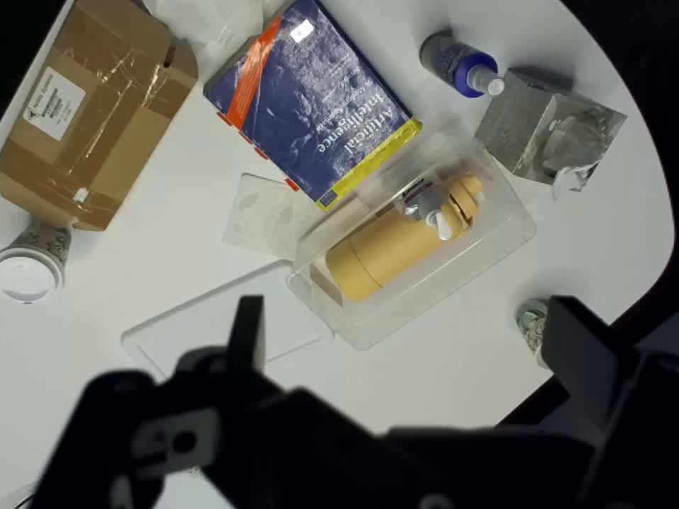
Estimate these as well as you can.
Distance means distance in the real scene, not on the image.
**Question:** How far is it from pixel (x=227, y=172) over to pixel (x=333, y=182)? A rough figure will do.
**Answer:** Pixel (x=227, y=172) and pixel (x=333, y=182) are 0.15 m apart.

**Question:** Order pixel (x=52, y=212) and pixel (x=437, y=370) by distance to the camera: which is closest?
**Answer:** In the depth comparison of pixel (x=52, y=212) and pixel (x=437, y=370), the closer one is pixel (x=52, y=212).

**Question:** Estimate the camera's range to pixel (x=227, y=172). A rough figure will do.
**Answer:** In this image, the depth of pixel (x=227, y=172) is roughly 0.73 m.

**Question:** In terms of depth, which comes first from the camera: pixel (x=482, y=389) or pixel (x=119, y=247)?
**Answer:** In the comparison between pixel (x=482, y=389) and pixel (x=119, y=247), the closer to the camera is pixel (x=119, y=247).

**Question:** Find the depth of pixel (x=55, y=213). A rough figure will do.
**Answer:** The photo places pixel (x=55, y=213) at a depth of 0.67 m.

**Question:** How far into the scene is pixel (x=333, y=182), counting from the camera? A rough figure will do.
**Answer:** Pixel (x=333, y=182) is at a depth of 0.72 m.

